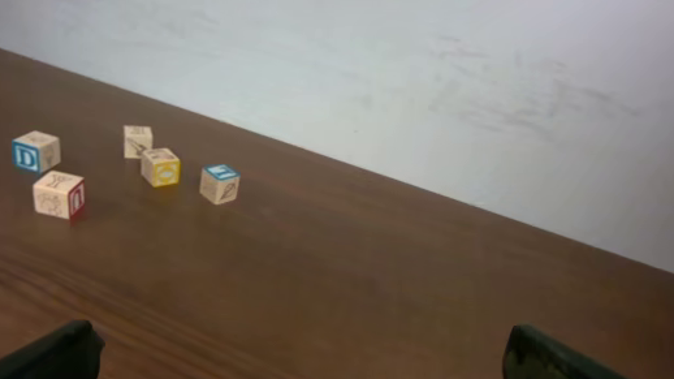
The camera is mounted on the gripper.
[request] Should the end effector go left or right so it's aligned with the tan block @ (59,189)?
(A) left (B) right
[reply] A
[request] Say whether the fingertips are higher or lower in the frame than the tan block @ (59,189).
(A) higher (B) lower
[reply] B
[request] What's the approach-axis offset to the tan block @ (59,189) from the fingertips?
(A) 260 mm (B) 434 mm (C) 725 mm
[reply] A
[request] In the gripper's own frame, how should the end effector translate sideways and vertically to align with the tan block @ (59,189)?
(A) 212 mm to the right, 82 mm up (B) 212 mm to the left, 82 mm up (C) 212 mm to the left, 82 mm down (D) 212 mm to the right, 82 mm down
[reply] C
